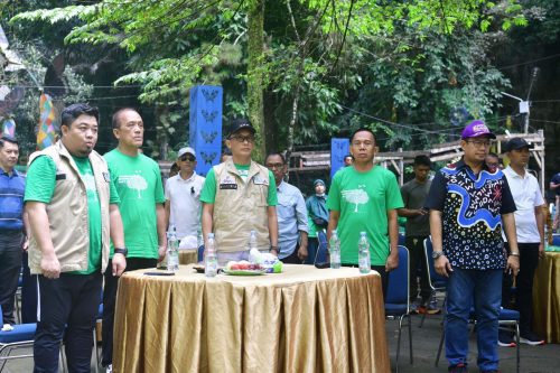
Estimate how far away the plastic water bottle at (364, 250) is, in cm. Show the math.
Opposite edges: (363, 231), (364, 273)
Real size ≈ 30.9 cm
Size in the image = √((364 - 363)² + (273 - 231)²) = 42 px
Focal length ≈ 820 px
Distance from the camera = focal length · real size / size in the image = 820 · 30.9 / 42 = 603.3 cm
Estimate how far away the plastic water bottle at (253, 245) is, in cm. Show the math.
Opposite edges: (254, 230), (253, 263)
Real size ≈ 25.5 cm
Size in the image = √((254 - 253)² + (263 - 230)²) = 33 px
Distance from the camera = focal length · real size / size in the image = 820 · 25.5 / 33 = 633.6 cm
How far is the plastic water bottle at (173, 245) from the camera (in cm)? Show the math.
Opposite edges: (172, 225), (172, 271)
Real size ≈ 33.4 cm
Size in the image = 271 - 225 = 46 px
Distance from the camera = focal length · real size / size in the image = 820 · 33.4 / 46 = 595.4 cm
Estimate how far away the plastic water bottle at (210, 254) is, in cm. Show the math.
Opposite edges: (211, 232), (211, 276)
Real size ≈ 30.0 cm
Size in the image = 276 - 232 = 44 px
Distance from the camera = focal length · real size / size in the image = 820 · 30.0 / 44 = 559.1 cm
